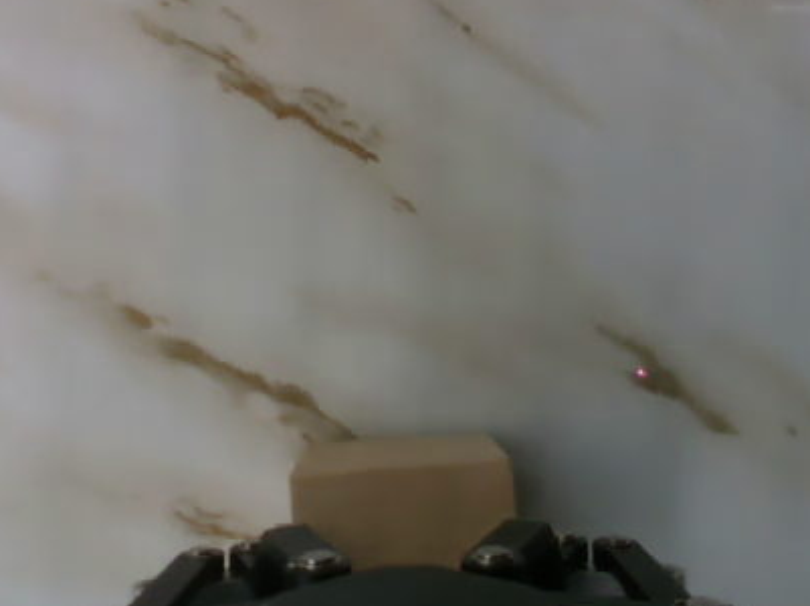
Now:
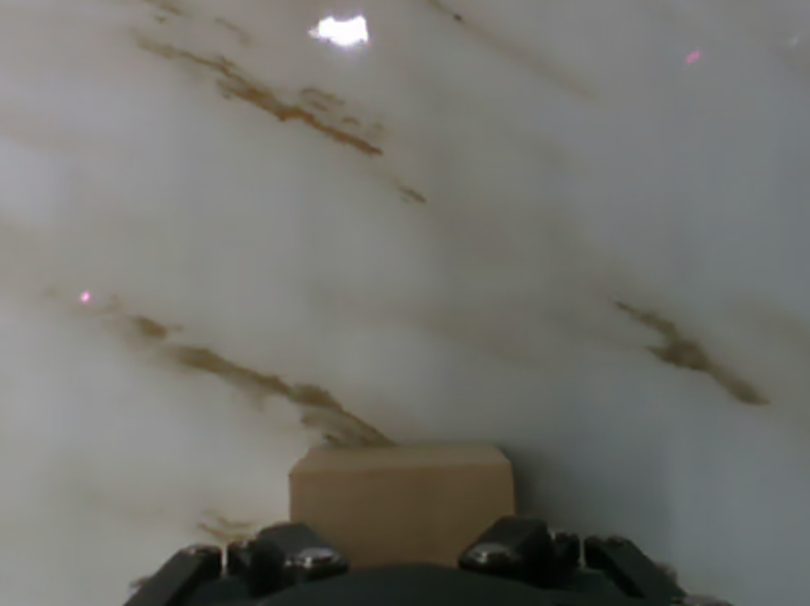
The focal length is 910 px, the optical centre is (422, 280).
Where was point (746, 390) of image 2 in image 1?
[718, 421]
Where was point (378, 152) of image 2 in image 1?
[374, 158]
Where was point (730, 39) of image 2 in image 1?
[738, 69]
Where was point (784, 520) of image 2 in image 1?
[743, 549]
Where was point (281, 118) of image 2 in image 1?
[279, 116]
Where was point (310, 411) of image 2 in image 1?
[288, 409]
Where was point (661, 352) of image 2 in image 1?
[639, 378]
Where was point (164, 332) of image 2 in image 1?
[150, 322]
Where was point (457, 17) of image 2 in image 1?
[465, 25]
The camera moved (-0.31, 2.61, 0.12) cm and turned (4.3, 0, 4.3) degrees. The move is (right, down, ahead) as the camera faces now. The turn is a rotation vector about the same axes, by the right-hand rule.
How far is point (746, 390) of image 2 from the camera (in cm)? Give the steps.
Same point in image 1: (718, 421)
Lens distortion: small
Corrected for the turn = (718, 421) rotated by (-4.3, 0, -4.3) degrees = (735, 469)
Disparity in y = 469 - 390 = 79 px
Pixels from centre = 469 - 280 = 189 px
Depth = (focal length · move down - pixels from centre · move ahead) / disparity = (910 · 2.61 - 189 · 0.12) / 79 = (2375.1 - 22.68) / 79 = 2352.42 / 79 = 29.8 cm
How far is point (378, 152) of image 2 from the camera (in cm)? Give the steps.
Same point in image 1: (374, 158)
Lens distortion: small
Corrected for the turn = (374, 158) rotated by (-4.3, 0, -4.3) degrees = (368, 231)
Disparity in y = 231 - 152 = 79 px
Pixels from centre = 231 - 280 = -49 px
Depth = (focal length · move down - pixels from centre · move ahead) / disparity = (910 · 2.61 - (-49) · 0.12) / 79 = (2375.1 - (-5.88)) / 79 = 2380.98 / 79 = 30.1 cm
